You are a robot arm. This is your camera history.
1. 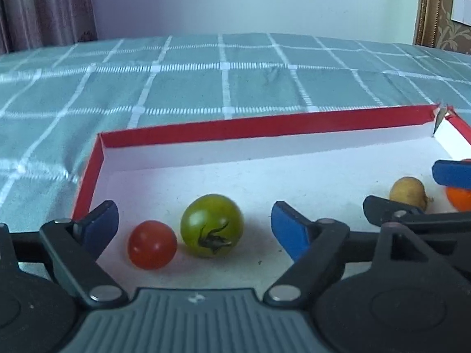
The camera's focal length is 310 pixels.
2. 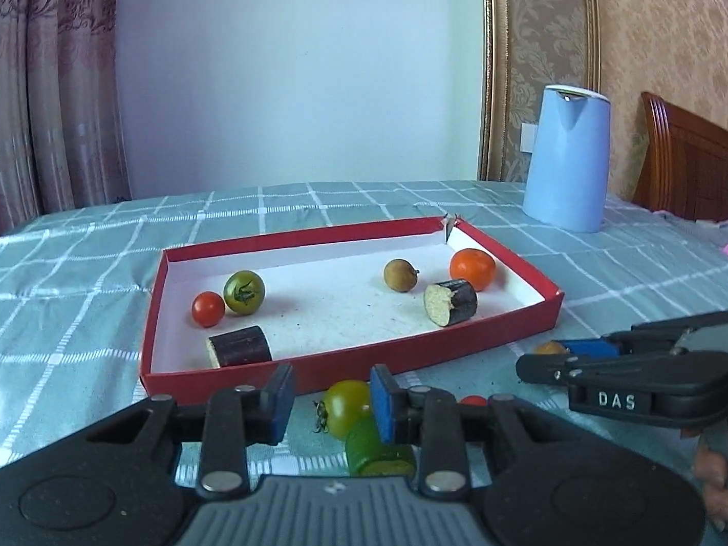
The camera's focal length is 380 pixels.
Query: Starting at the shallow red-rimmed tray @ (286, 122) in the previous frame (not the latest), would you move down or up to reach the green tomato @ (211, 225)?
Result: Down.
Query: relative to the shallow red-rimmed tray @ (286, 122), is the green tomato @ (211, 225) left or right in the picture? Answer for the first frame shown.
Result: Left.
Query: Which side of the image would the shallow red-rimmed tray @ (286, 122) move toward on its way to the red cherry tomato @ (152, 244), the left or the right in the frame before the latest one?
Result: Left.
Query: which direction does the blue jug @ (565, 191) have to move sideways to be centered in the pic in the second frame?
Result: Left.
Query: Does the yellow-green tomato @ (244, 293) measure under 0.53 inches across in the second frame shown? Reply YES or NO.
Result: NO.
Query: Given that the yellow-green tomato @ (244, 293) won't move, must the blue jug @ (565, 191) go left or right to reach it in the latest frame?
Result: Left.
